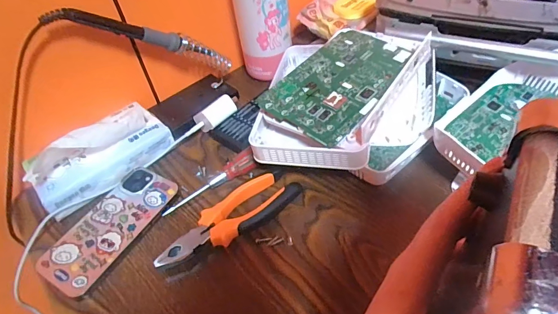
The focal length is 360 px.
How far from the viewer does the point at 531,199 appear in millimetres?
115

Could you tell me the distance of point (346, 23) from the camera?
0.541 meters

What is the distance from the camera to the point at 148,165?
1.417 feet

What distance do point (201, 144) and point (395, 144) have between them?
0.768ft

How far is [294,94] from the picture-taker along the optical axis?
387 millimetres

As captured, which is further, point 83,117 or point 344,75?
point 83,117

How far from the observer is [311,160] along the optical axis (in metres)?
0.358

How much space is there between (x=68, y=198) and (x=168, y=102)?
0.182m

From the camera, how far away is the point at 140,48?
0.449 metres

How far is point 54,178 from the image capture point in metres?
0.383

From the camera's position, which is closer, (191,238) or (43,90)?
(191,238)

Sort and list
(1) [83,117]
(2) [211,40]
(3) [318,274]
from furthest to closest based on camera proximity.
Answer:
(2) [211,40], (1) [83,117], (3) [318,274]

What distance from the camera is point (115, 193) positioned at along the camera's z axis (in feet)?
1.330

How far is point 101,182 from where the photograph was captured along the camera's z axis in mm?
403

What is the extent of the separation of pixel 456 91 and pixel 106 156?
16.28 inches

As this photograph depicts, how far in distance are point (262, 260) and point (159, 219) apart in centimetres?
12.2

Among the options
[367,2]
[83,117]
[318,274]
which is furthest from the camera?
[367,2]

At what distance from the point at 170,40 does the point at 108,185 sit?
7.20 inches

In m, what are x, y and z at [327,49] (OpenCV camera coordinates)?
(0.057, -0.127, 0.425)

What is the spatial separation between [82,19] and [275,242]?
29.8cm

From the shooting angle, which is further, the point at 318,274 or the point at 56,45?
the point at 56,45

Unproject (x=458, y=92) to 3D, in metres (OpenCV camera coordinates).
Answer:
(0.215, -0.078, 0.433)

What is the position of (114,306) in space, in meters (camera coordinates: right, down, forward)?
(-0.148, 0.135, 0.329)
